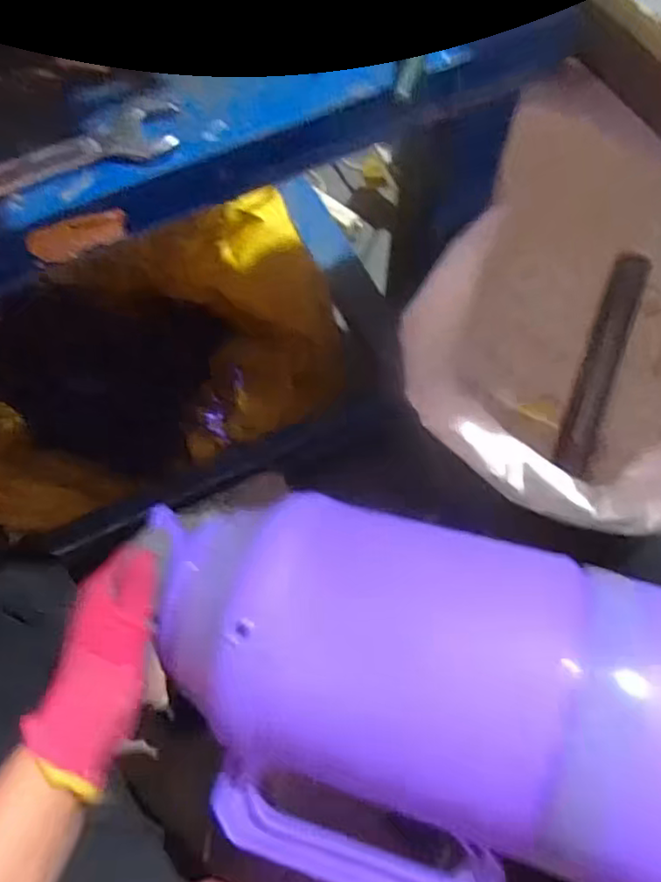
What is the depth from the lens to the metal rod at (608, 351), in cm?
60.2
